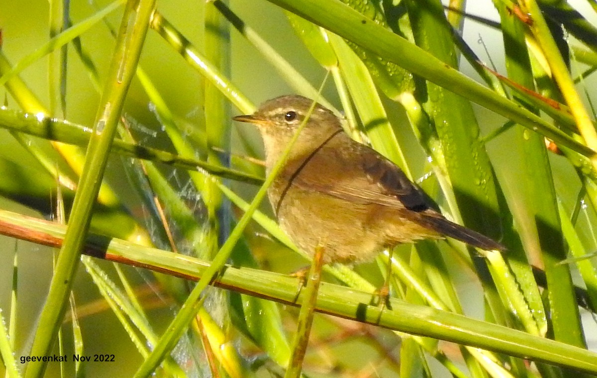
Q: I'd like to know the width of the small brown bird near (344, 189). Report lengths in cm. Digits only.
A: 4.5
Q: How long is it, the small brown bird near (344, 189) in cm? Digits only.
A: 11.0
